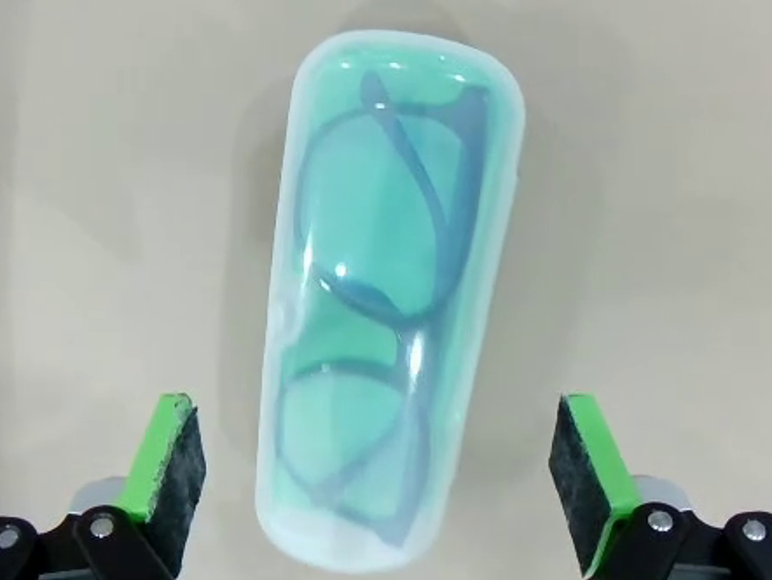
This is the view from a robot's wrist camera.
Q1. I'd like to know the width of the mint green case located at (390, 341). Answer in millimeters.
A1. 66 millimeters

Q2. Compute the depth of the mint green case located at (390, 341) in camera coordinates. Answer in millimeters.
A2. 186 millimeters

